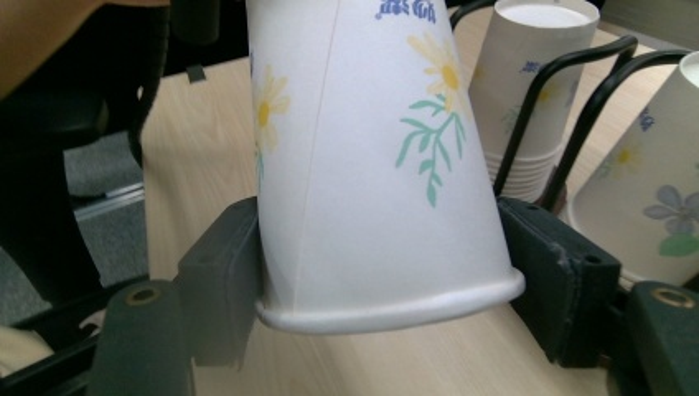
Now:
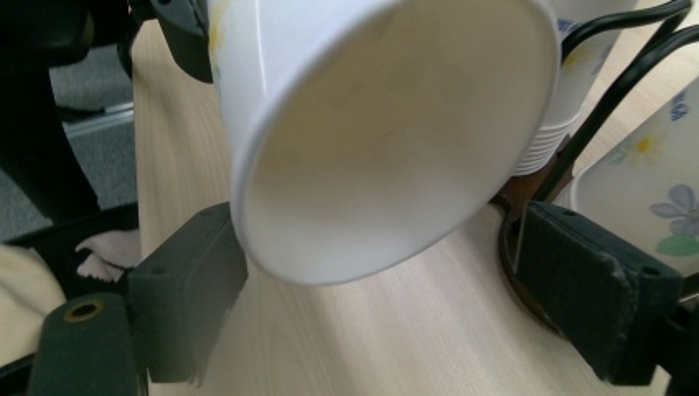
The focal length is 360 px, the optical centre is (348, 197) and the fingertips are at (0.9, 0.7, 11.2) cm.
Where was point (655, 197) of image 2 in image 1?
[645, 201]
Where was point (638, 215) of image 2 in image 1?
[634, 221]
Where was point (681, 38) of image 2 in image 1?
[635, 64]
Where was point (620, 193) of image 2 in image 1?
[613, 204]
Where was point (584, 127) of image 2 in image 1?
[566, 153]
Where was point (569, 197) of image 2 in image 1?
[567, 217]
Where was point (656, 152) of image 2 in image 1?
[636, 160]
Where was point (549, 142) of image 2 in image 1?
[539, 173]
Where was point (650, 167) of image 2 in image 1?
[634, 175]
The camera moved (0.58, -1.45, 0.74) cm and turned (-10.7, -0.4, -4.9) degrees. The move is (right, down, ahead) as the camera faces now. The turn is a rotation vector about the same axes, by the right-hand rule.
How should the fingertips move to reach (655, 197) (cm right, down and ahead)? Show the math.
In image 1: (645, 201)
Lens distortion: small
Without the rotation = (645, 201) rotated by (10.7, 0.4, 4.9) degrees = (653, 159)
Disparity in y = 159 - 197 = -38 px
Pixels from centre = 159 - 197 = -38 px
Depth = (focal length * move down - pixels from centre * move ahead) / disparity = (360 * (-1.45) - (-38) * 0.74) / (-38) = (-522 - (-28.12)) / (-38) = -493.88 / (-38) = 13.0 cm
Right of the camera = (x - centre x) * depth / focal length = (655 - 348) * 13.0 / 360 = 11.1 cm
Down from the camera = (y - centre y) * depth / focal length = (197 - 197) * 13.0 / 360 = 0.0 cm
From the fingertips = (right, down, depth) - fingertips = (11.1, 0.0, 13.0) - (0.9, 0.7, 11.2) = (10.2, -0.7, 1.8) cm
Would the fingertips close on that exact spot? no
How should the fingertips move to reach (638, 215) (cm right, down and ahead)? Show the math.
In image 1: (634, 221)
Lens distortion: small
Without the rotation = (634, 221) rotated by (10.7, 0.4, 4.9) degrees = (638, 178)
Disparity in y = 178 - 215 = -37 px
Pixels from centre = 178 - 197 = -19 px
Depth = (focal length * move down - pixels from centre * move ahead) / disparity = (360 * (-1.45) - (-19) * 0.74) / (-37) = (-522 - (-14.06)) / (-37) = -507.94 / (-37) = 13.7 cm
Right of the camera: about 11.2 cm
Down from the camera: about 0.7 cm
From the fingertips = (right, down, depth) - fingertips = (11.2, 0.7, 13.7) - (0.9, 0.7, 11.2) = (10.3, 0.0, 2.5) cm
Would the fingertips close on that exact spot? no
